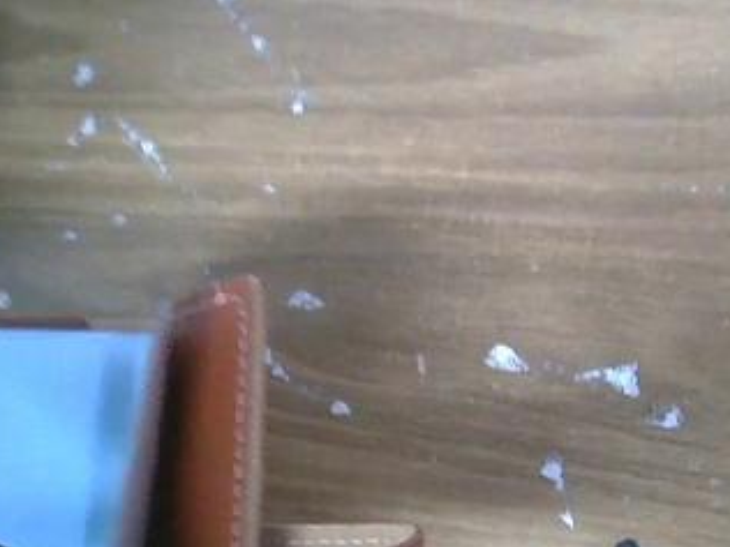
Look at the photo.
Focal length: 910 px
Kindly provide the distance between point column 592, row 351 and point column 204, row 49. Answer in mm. Estimated: 126 mm.
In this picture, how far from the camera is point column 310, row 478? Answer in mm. The depth is 202 mm.
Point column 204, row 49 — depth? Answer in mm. Somewhere near 238 mm.
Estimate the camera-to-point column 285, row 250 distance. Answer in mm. 217 mm or so.
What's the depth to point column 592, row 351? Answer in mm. About 185 mm.
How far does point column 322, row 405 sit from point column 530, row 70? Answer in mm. 89 mm or so.
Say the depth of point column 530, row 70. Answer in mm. Maybe 204 mm.
